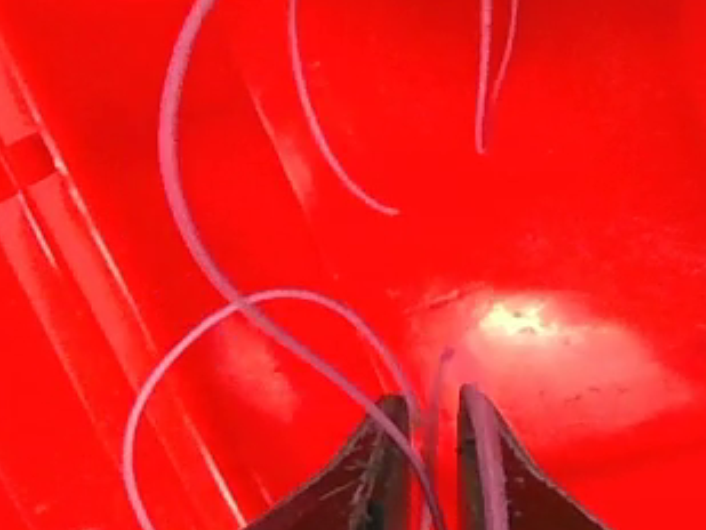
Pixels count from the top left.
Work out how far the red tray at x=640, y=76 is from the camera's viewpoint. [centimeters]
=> 19 centimeters.
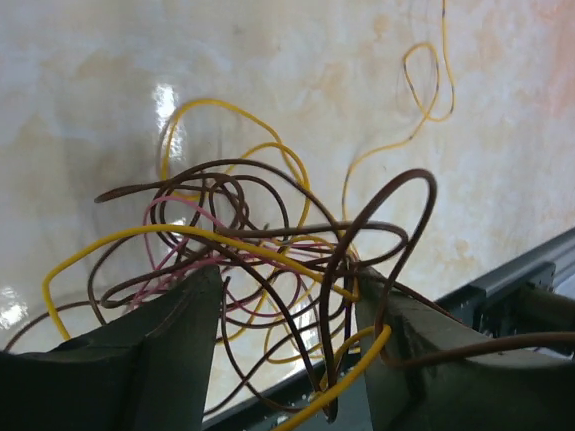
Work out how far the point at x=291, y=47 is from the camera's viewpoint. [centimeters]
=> 19 centimeters.
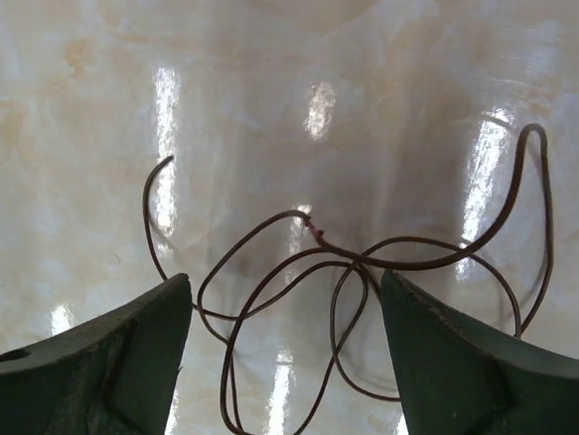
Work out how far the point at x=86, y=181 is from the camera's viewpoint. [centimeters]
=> 17 centimeters.
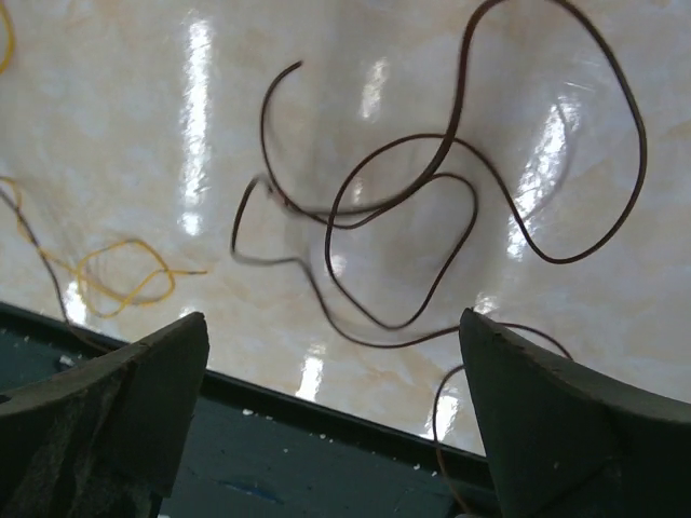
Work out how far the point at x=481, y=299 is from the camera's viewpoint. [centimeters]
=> 19 centimeters.
